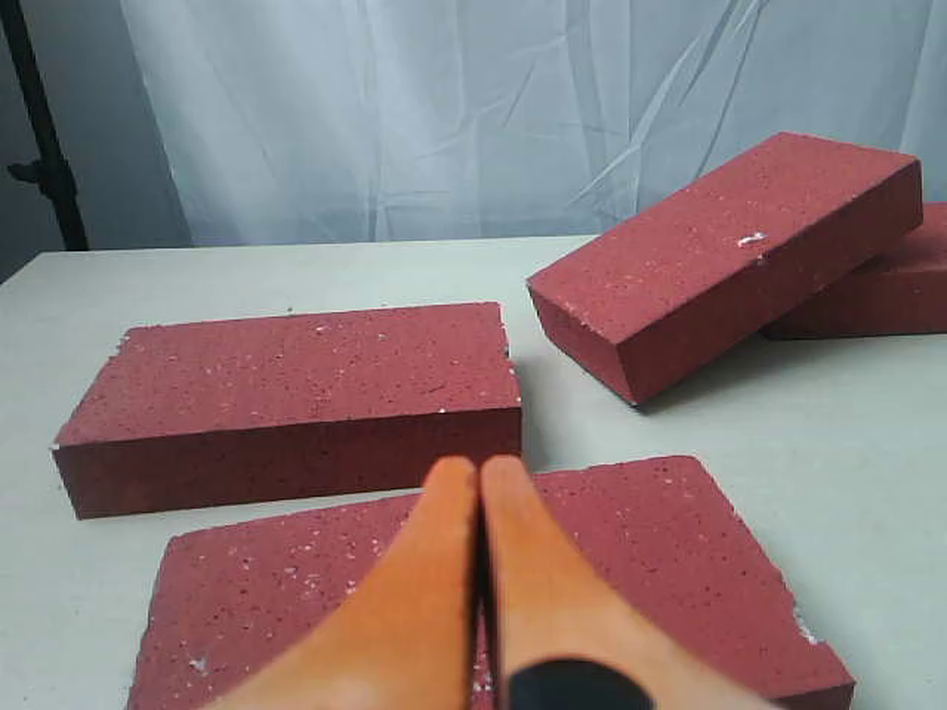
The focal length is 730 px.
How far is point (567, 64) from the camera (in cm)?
67.8
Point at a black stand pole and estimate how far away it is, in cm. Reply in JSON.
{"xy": [51, 173], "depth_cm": 74.5}
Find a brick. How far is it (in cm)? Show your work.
Pixel: (672, 287)
Opposite edges: (565, 351), (901, 154)
Span in the image = √((901 − 565)² + (351 − 154)²) = 389 px
Physical span ≈ 24.7 cm
Depth = focal length × physical span ÷ span in the image = 730 × 24.7 ÷ 389 = 46.4 cm
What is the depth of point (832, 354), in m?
0.495
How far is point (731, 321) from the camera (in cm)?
44.8
